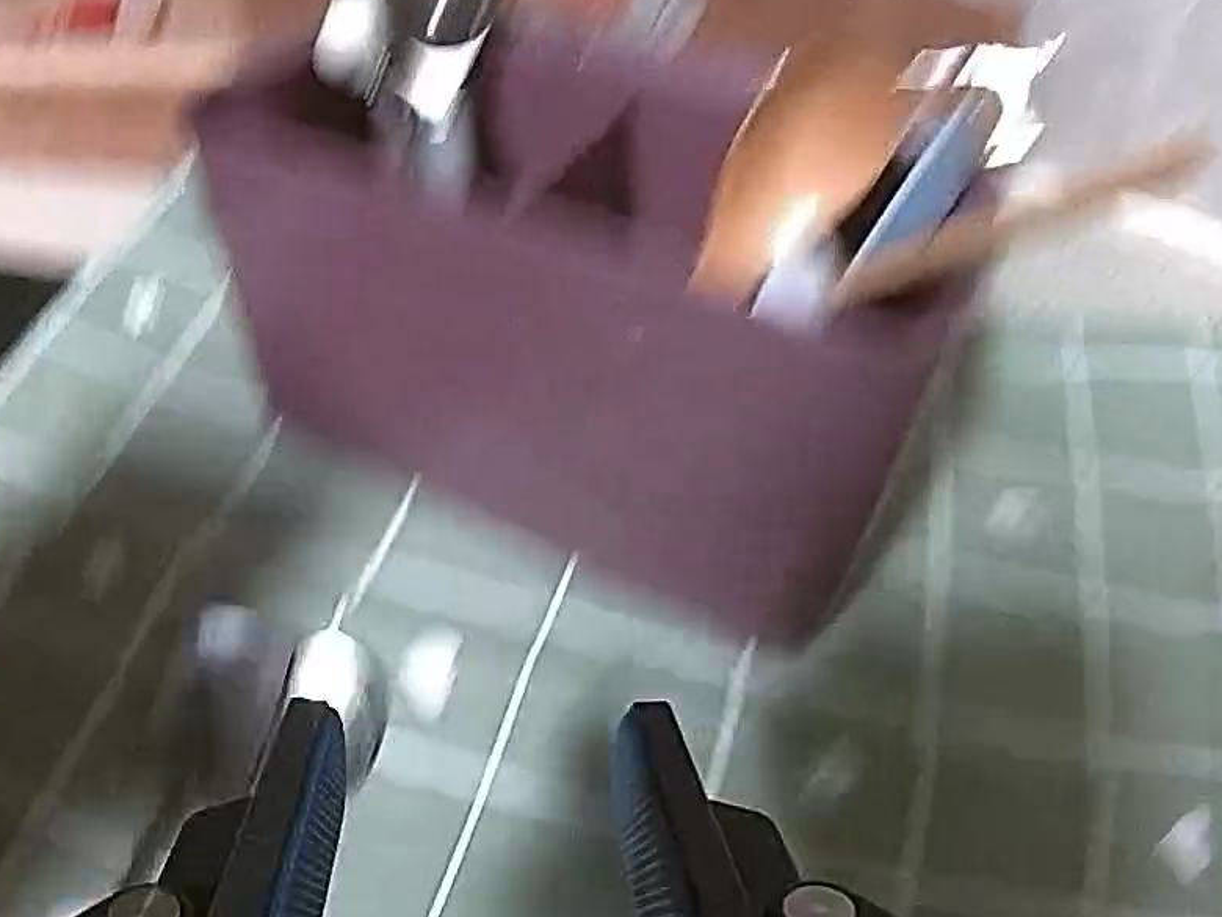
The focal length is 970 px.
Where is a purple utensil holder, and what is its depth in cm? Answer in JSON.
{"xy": [522, 344], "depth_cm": 20.3}
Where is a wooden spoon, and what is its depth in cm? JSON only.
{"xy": [817, 138], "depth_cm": 18.1}
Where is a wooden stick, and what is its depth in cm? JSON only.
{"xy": [965, 237], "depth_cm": 14.5}
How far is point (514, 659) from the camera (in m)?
0.231
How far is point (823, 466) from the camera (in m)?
0.178
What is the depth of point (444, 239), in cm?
19.7
